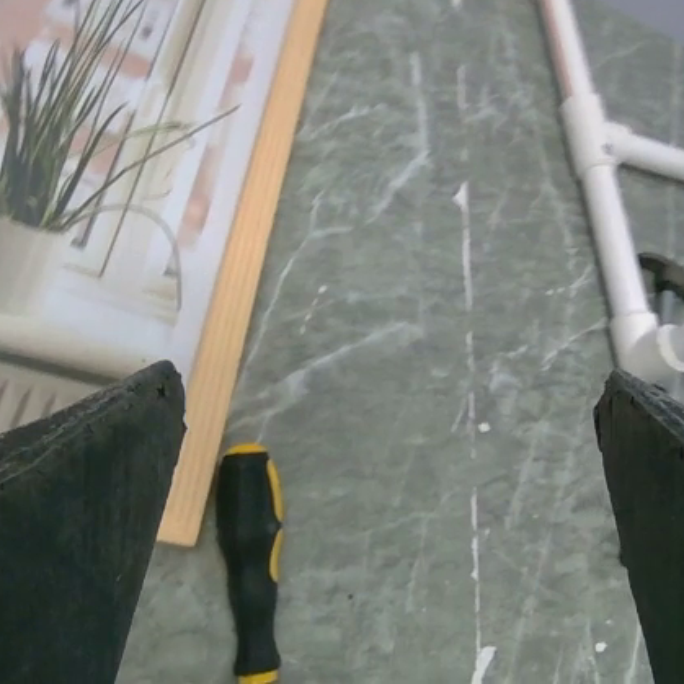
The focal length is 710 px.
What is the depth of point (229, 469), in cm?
32.1
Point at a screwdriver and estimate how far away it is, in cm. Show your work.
Location: (250, 513)
Endpoints: (226, 564), (278, 564)
Span in pixels = 278 − 226 = 52 px
Real span ≈ 2.3 cm
Depth = focal length × real span ÷ span in pixels = 710 × 2.3 ÷ 52 = 31.4 cm
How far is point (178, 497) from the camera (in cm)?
31.0
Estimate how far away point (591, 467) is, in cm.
45.7
